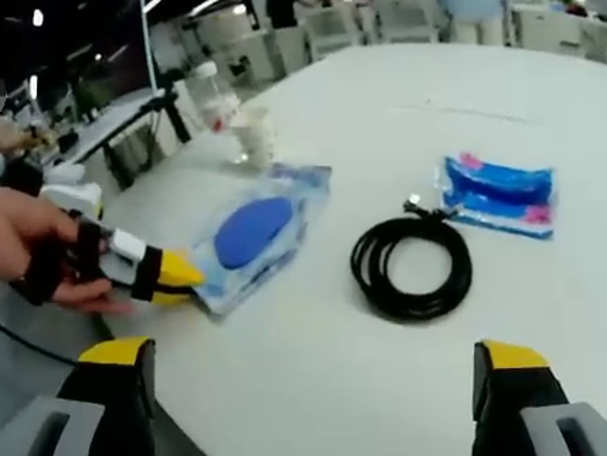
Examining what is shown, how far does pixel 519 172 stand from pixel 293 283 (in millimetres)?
292

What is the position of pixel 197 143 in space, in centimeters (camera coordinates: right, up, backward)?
(-24.8, 19.2, -64.8)

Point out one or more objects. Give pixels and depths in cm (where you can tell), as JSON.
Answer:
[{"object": "coiled black cable", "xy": [412, 264]}, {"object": "pack", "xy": [253, 234], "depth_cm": 33.0}, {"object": "white cup", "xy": [255, 138], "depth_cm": 41.3}, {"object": "clear bottle", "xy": [212, 94]}]

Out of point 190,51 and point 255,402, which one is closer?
point 255,402

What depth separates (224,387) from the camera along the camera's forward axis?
21.4cm

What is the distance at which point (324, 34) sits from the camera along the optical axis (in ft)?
8.03

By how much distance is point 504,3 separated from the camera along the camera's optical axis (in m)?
1.50

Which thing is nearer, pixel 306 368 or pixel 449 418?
pixel 449 418

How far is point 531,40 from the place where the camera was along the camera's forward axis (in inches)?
69.77

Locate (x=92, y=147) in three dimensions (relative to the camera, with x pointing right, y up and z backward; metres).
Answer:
(-0.417, 0.148, -0.469)

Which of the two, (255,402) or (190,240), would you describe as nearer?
(255,402)

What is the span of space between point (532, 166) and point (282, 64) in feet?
12.04

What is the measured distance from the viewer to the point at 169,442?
0.592ft

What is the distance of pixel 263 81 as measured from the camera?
3.66 meters

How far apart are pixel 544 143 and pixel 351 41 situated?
8.663 ft

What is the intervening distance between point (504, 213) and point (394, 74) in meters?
0.54

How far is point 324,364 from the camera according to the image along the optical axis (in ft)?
0.69

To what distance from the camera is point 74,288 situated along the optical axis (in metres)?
0.19
